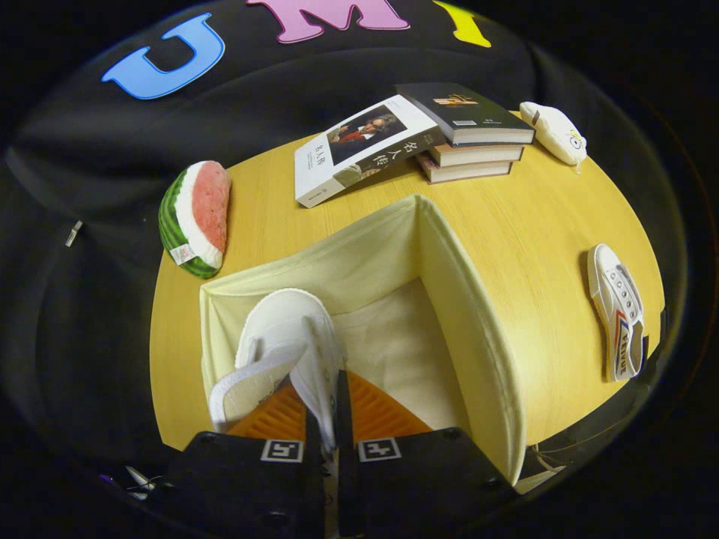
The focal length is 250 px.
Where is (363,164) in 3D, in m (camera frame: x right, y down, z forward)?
(0.010, -0.178, 0.333)

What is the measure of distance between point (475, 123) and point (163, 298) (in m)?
0.742

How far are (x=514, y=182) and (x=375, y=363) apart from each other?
16.32 inches

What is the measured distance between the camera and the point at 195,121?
39.1 centimetres

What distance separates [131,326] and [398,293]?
67.5cm

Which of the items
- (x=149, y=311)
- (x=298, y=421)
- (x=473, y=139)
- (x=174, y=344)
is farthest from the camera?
(x=149, y=311)

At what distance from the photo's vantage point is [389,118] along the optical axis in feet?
1.073

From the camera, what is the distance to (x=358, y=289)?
0.273 m

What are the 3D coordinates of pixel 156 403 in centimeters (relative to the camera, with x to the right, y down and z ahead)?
(-46.4, 35.9, 33.5)

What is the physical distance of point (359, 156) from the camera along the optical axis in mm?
331

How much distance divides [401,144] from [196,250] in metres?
0.373

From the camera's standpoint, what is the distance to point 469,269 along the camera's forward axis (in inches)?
5.49

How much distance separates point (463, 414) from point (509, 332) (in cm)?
13.2

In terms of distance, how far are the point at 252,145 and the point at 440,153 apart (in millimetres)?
486

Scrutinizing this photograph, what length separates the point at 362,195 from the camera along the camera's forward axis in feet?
1.325

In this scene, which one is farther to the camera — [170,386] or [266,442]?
[170,386]

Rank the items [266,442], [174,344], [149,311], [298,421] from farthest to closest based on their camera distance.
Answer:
1. [149,311]
2. [174,344]
3. [298,421]
4. [266,442]

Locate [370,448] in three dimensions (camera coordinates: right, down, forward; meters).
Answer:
(0.006, 0.066, 0.059)

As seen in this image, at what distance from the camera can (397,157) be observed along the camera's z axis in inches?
12.84

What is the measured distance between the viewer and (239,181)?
50.6 cm

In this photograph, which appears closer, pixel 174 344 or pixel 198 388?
pixel 198 388

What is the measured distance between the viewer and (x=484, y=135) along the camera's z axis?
0.278m

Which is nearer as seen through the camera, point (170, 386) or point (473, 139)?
point (473, 139)
